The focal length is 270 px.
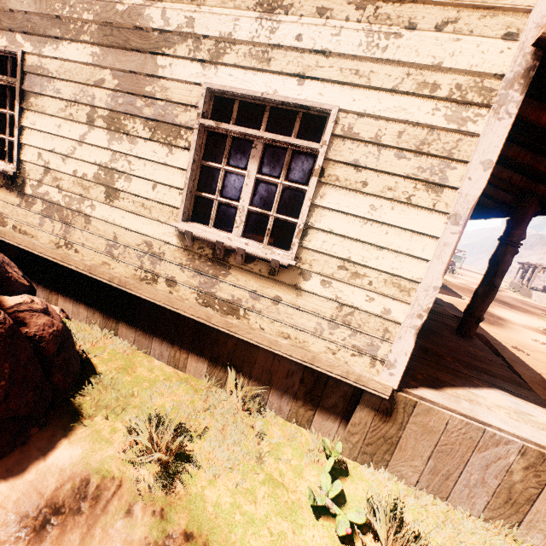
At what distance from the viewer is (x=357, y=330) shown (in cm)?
275

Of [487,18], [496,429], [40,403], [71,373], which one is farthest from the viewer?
[71,373]

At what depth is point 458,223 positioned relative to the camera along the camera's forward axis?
2.34 meters

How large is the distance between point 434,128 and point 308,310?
1.98 m

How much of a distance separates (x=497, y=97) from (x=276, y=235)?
2.14 metres

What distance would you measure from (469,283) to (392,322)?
3111 cm

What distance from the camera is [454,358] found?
3.87 meters

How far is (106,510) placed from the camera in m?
2.00

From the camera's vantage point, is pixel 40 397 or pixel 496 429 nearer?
pixel 40 397

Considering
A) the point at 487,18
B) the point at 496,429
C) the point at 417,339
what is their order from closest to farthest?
the point at 487,18
the point at 496,429
the point at 417,339

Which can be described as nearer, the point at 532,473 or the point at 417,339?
the point at 532,473

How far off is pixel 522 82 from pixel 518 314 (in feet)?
64.7

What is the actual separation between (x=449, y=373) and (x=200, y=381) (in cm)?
311

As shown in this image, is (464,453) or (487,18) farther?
(464,453)

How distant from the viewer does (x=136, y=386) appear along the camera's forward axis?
317 cm

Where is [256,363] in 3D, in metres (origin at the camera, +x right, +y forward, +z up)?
(-0.20, 3.28, -1.08)

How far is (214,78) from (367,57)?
1.46 metres

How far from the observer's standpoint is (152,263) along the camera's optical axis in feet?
11.0

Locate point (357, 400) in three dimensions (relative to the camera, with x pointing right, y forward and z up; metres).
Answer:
(0.92, 2.95, -1.38)

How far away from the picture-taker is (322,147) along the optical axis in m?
2.53

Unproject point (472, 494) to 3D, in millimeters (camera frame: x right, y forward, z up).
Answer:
(1950, 2672, -2167)

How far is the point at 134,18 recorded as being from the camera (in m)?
2.90

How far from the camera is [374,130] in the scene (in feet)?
7.96
